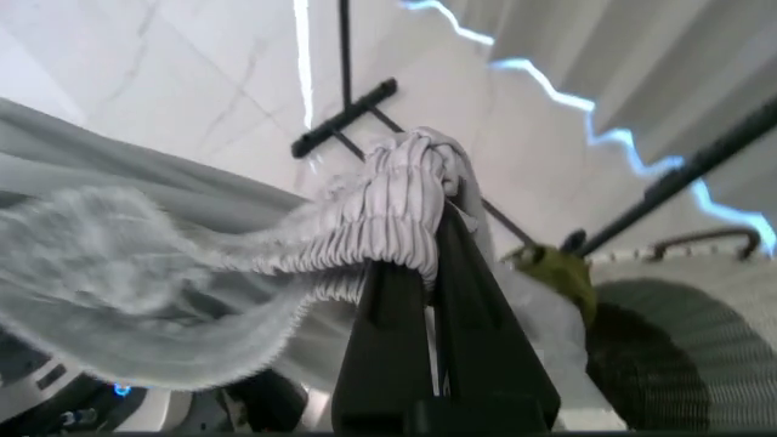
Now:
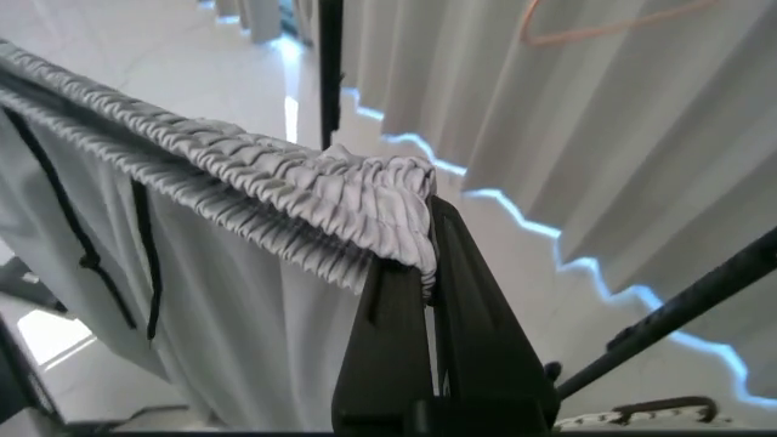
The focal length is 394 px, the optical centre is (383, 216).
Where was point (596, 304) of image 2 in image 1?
[628, 177]
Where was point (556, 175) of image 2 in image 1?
[596, 36]
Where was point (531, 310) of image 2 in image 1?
[558, 183]
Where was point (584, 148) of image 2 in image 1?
out of view
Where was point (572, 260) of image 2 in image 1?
[605, 133]
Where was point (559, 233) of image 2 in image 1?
[592, 106]
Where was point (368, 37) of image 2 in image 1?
out of view
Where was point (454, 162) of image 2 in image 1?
[481, 31]
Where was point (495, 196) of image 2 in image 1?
[524, 67]
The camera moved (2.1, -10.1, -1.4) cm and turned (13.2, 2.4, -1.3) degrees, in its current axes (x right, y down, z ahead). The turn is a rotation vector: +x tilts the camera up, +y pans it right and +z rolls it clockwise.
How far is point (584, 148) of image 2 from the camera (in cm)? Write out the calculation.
Same point in image 1: out of view, so can't triangulate
Estimated depth ≈ 111.1 cm
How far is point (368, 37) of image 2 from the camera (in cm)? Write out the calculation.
Same point in image 1: out of view, so can't triangulate
Estimated depth ≈ 148.9 cm
